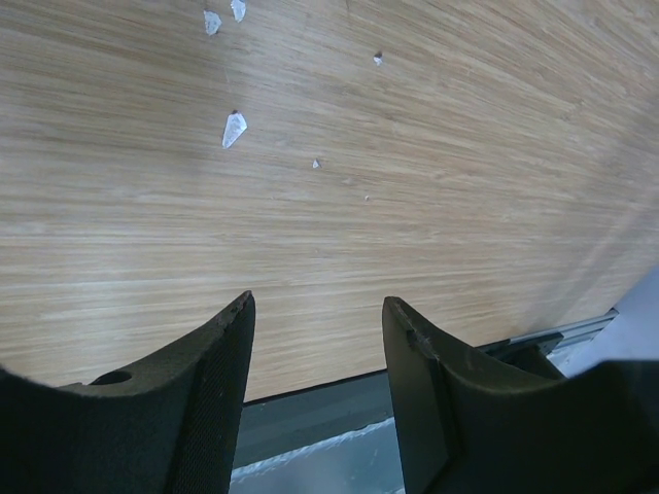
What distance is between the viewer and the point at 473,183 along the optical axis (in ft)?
0.896

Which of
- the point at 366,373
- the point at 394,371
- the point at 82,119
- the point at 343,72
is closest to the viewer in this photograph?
the point at 394,371

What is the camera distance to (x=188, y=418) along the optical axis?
0.244 ft

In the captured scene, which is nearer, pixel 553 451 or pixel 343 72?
pixel 553 451

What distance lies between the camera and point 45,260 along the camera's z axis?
16.7 cm

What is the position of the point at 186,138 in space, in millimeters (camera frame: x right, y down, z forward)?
(-58, -45, 162)

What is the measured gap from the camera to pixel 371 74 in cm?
18.2

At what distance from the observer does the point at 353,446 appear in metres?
0.509

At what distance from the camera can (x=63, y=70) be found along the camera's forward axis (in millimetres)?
129

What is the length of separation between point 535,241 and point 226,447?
1.186 ft

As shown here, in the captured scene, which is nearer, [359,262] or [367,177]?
[367,177]

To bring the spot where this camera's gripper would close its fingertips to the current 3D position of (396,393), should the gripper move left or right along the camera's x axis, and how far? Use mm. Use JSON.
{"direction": "right", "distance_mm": 23}

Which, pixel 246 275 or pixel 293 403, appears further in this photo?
pixel 293 403

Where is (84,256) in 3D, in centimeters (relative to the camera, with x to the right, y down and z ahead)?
(-10.7, 0.3, 17.4)

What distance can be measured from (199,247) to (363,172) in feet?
0.311

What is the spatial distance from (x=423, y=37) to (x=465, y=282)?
0.779ft

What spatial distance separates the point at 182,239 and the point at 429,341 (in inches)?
5.40

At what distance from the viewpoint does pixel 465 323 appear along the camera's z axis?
432mm

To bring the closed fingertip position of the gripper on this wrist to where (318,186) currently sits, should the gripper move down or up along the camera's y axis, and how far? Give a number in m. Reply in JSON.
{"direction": "up", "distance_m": 0.051}

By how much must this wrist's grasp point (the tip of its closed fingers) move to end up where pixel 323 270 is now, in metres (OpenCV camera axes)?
(-0.001, -0.005, 0.109)

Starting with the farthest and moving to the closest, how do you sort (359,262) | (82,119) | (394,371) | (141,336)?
(359,262) > (141,336) > (82,119) > (394,371)

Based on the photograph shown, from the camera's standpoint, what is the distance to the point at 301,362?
322 mm

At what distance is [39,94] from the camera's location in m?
0.130

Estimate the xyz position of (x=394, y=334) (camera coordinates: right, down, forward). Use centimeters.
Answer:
(1.9, 2.6, 12.1)

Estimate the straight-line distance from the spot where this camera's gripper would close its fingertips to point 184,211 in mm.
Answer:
80

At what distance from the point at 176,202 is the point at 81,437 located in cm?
14.4

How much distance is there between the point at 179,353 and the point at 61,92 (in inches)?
4.04
